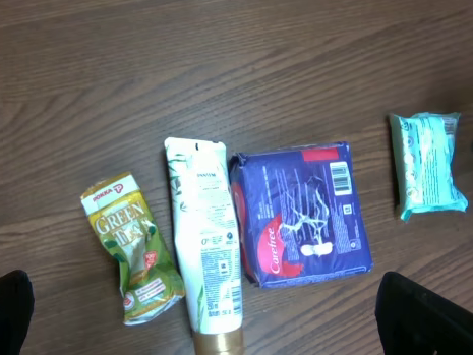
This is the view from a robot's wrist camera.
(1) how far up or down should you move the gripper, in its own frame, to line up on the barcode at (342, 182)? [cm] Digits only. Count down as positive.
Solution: 7.7
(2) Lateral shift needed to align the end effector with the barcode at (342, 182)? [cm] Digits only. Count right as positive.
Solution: 13.9
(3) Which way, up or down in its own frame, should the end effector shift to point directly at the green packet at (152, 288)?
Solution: down
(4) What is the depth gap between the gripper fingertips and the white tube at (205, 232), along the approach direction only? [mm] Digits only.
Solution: 189
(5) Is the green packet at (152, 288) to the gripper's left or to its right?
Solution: left
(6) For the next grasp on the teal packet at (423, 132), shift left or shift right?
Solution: right
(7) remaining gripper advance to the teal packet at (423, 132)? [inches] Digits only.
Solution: 11.1
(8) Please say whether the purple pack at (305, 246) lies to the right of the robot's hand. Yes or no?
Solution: Yes
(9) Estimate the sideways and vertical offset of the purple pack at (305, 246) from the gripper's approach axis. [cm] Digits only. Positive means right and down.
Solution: (9.9, 12.4)
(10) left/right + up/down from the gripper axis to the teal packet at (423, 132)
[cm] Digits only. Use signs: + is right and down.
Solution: (25.2, 4.9)
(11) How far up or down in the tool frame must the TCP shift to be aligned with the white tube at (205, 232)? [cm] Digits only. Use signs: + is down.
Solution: 11.9
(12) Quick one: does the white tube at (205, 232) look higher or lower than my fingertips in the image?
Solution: Higher
